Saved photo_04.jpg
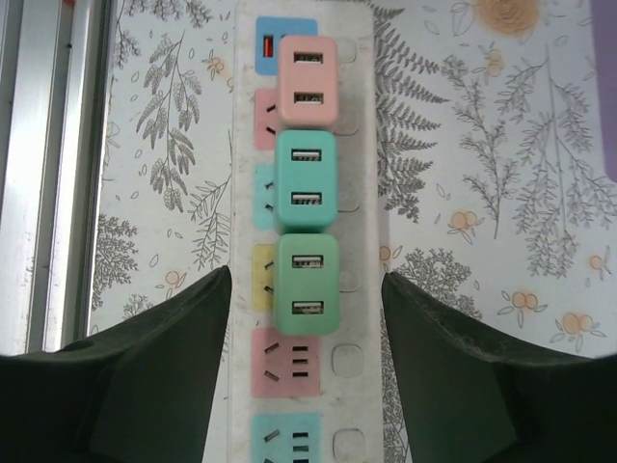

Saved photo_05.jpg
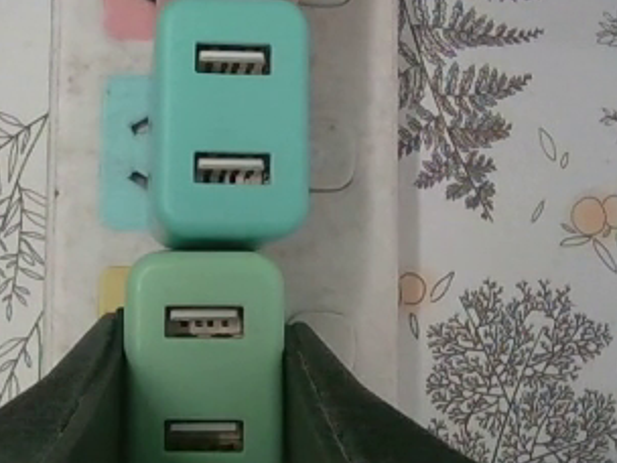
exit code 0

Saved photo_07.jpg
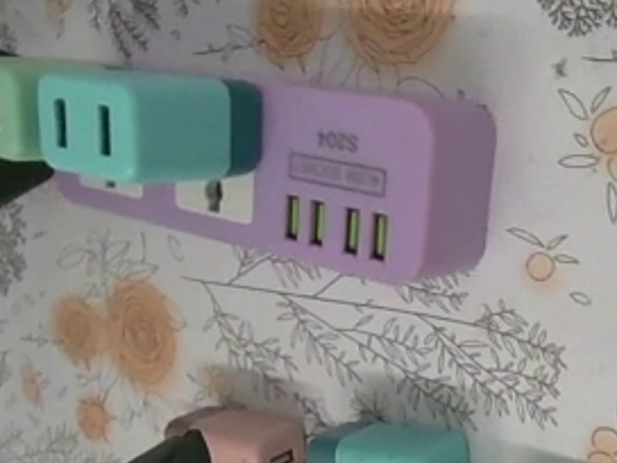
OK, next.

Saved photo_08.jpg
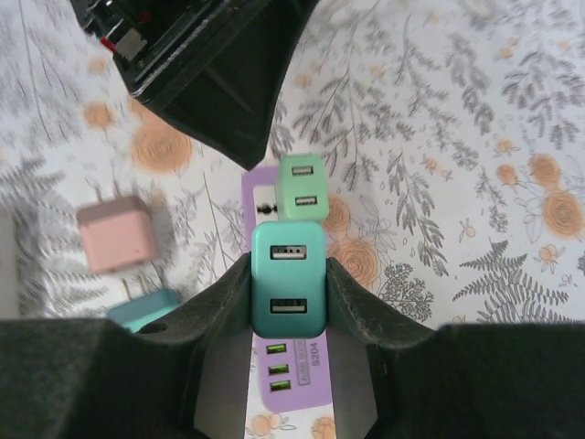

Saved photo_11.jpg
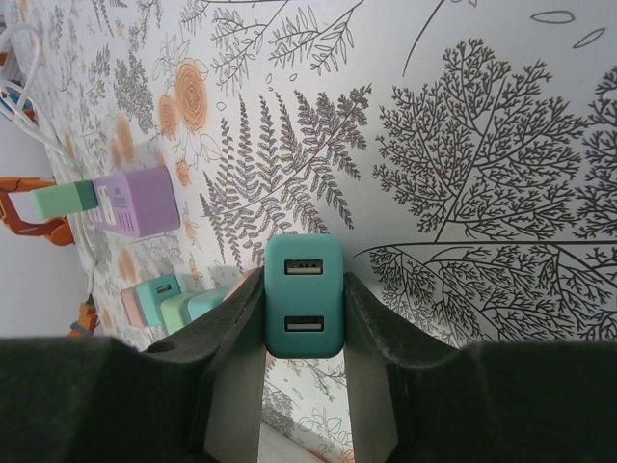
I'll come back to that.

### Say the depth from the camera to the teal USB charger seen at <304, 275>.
12.2 cm

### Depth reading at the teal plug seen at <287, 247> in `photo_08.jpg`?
12.3 cm

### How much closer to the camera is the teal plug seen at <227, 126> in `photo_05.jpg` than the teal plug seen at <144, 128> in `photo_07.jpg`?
10.5 cm

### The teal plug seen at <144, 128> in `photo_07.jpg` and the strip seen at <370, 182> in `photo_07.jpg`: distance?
5.8 cm

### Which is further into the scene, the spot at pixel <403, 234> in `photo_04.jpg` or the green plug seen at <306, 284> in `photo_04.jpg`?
The spot at pixel <403, 234> in `photo_04.jpg`

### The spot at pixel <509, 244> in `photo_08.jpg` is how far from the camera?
29.5 cm

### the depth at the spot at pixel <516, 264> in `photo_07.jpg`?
24.8 cm

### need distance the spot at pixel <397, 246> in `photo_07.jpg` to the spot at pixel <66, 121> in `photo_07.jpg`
9.2 cm

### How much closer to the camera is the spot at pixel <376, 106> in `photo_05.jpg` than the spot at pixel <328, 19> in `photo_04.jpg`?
2.9 cm

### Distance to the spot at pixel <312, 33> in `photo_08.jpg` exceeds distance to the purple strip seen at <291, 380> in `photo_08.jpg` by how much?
10.3 cm

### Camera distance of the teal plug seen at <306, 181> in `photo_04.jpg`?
15.3 cm

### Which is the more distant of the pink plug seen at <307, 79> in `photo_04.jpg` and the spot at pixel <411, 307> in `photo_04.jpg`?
The pink plug seen at <307, 79> in `photo_04.jpg`

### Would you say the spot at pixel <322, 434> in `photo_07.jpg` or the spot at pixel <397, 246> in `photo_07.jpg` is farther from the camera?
The spot at pixel <322, 434> in `photo_07.jpg`

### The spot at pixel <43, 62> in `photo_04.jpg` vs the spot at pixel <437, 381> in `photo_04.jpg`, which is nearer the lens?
The spot at pixel <437, 381> in `photo_04.jpg`

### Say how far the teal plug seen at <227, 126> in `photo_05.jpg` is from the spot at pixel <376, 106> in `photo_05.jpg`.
6.1 cm

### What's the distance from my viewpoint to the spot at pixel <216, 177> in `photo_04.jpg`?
22.6 cm

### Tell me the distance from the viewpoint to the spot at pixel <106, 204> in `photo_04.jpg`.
21.9 cm

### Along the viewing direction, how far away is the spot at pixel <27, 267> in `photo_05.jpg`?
19.3 cm

